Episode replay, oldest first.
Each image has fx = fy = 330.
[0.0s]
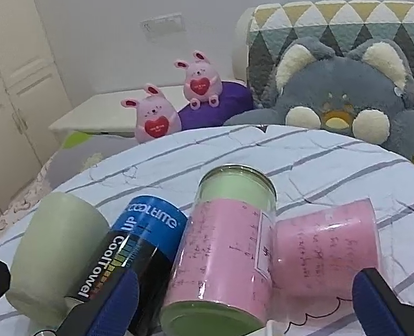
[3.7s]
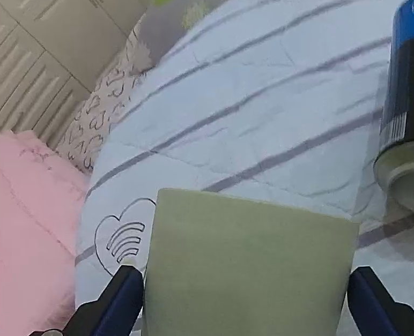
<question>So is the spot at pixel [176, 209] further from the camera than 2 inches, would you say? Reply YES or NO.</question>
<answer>YES.</answer>
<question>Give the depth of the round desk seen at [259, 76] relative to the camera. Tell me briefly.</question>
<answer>Around 9.7 inches.</answer>
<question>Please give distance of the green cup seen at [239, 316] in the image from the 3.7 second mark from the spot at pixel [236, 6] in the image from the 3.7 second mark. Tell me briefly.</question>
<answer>I get 12.5 inches.</answer>
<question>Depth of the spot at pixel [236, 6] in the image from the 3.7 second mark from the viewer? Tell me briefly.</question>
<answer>Approximately 12.8 inches.</answer>
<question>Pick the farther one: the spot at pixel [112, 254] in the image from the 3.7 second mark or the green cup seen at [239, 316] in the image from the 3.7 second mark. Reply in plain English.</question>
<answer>The spot at pixel [112, 254] in the image from the 3.7 second mark, by depth.</answer>
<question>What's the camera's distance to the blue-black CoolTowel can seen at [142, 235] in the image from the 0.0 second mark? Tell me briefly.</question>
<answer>9.3 inches or so.</answer>
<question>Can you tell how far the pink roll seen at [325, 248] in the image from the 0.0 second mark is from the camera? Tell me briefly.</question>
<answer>Roughly 7.5 inches.</answer>
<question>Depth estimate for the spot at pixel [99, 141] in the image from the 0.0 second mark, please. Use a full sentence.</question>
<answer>The camera is 49.4 inches from the spot at pixel [99, 141] in the image from the 0.0 second mark.</answer>
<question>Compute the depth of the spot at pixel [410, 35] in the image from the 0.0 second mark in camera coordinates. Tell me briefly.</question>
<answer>It's 28.9 inches away.</answer>
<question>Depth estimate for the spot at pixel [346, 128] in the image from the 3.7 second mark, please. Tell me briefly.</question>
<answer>Approximately 7.3 inches.</answer>
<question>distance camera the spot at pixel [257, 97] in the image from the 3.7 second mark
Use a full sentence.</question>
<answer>The camera is 9.2 inches from the spot at pixel [257, 97] in the image from the 3.7 second mark.</answer>
